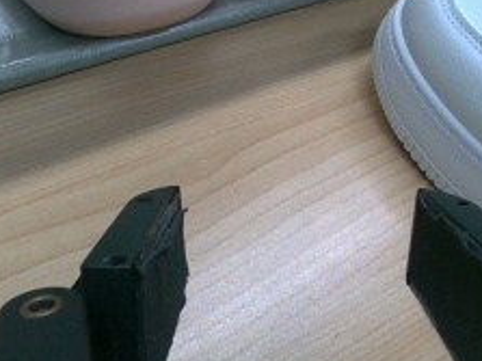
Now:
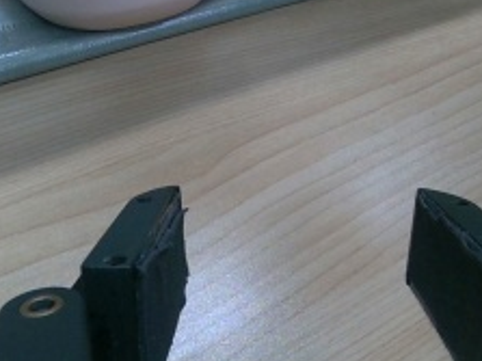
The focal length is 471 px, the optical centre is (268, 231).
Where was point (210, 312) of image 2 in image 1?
[216, 309]
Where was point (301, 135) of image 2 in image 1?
[305, 137]
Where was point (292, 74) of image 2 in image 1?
[296, 78]
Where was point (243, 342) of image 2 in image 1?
[248, 339]
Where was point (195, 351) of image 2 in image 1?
[201, 348]
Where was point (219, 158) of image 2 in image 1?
[224, 160]
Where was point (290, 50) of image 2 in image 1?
[294, 54]
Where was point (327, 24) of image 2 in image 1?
[330, 29]
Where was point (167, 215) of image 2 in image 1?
on the gripper
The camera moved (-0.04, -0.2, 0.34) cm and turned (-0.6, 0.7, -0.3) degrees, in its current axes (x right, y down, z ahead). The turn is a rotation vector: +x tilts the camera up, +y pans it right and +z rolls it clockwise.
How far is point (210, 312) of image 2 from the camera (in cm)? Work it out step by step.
In image 1: (216, 309)
Lens distortion: small
Without the rotation = (216, 309) rotated by (0.6, -0.7, 0.3) degrees = (210, 304)
Parallax in y = 304 − 312 = -8 px, too small to triangulate
Depth by eye ≈ 15.9 cm
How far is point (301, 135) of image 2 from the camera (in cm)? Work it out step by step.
In image 1: (305, 137)
Lens distortion: small
Without the rotation = (305, 137) rotated by (0.6, -0.7, 0.3) degrees = (300, 132)
Parallax in y = 132 − 135 = -3 px, too small to triangulate
Depth by eye ≈ 20.7 cm
